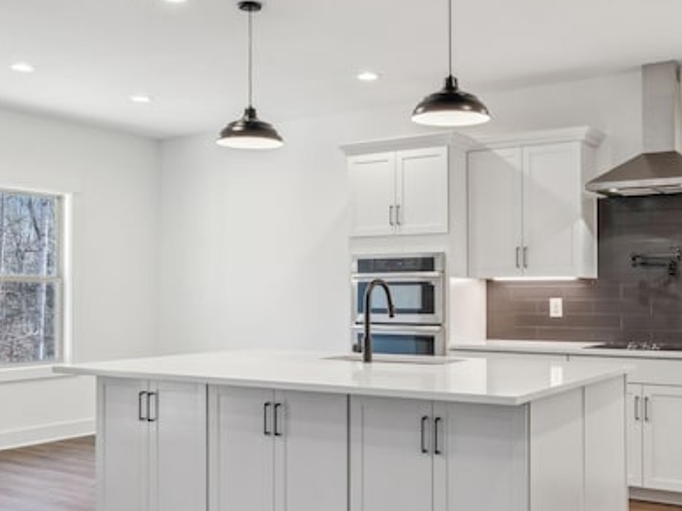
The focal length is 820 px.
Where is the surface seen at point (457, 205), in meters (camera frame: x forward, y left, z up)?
(5.58, -0.79, 0.34)

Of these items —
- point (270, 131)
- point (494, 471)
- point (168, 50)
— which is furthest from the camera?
point (168, 50)

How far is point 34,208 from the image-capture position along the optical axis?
23.2 feet

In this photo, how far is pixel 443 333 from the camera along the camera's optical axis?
544 cm

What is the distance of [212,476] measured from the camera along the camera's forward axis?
3542 mm

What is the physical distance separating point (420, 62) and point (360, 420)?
2906 mm

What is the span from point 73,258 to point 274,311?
70.6 inches

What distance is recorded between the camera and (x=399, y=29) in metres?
4.66

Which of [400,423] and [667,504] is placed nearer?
[400,423]

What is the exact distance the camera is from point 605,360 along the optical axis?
4.82m

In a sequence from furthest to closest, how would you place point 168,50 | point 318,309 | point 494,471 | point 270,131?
point 318,309, point 168,50, point 270,131, point 494,471

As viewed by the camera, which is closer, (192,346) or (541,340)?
(541,340)

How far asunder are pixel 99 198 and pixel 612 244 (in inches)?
176

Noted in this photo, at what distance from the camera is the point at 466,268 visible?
18.5 feet

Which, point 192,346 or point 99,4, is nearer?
point 99,4

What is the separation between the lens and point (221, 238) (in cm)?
749

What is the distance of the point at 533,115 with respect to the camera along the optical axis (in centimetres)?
581

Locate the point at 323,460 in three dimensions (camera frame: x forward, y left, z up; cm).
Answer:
(322, 7, -82)

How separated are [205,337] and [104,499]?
368 cm

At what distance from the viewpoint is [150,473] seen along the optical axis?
3.75 metres

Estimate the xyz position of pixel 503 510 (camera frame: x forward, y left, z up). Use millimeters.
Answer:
(2787, -564, -885)

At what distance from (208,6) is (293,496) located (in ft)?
8.32

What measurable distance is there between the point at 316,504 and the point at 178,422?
2.63 ft
